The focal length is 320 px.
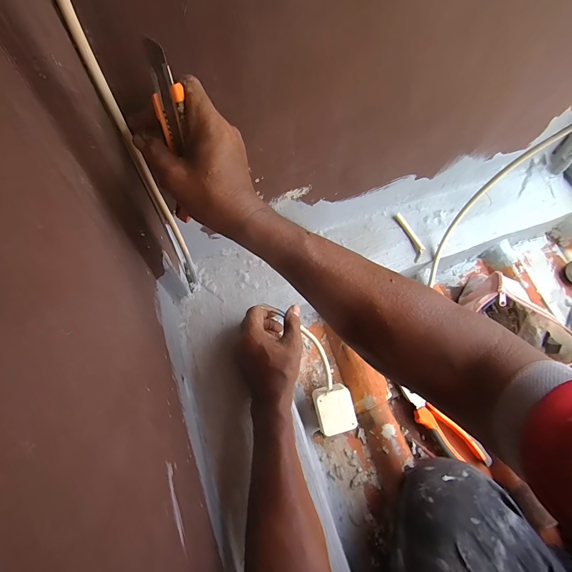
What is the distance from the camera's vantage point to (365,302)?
0.284m

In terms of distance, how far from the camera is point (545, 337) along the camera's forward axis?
554 mm

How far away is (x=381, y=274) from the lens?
0.959ft

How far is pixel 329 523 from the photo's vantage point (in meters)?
0.439

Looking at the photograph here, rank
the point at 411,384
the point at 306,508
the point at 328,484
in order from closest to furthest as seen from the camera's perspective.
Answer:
the point at 411,384, the point at 306,508, the point at 328,484

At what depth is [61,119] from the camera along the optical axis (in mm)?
253

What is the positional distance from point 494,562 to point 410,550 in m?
0.091

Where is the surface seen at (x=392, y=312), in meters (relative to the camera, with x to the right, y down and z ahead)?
(0.092, 0.023, 0.278)

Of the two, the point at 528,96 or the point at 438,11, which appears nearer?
the point at 438,11

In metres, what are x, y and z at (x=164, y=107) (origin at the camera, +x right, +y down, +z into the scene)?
(-0.106, -0.156, 0.280)

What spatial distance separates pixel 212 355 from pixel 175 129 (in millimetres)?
324

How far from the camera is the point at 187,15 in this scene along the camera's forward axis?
0.277m

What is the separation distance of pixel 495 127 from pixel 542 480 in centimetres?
56.2

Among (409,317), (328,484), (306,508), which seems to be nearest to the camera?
(409,317)

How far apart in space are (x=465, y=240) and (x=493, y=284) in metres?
0.097

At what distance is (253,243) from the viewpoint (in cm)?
30.5

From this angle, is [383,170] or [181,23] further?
[383,170]

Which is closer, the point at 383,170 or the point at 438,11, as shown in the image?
the point at 438,11

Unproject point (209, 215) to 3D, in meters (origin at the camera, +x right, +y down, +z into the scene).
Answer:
(-0.071, -0.065, 0.297)

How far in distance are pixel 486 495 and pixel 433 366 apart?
0.841ft

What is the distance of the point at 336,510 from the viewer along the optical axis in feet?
1.665

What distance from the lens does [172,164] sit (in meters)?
0.283

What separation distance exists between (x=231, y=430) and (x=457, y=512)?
310 millimetres
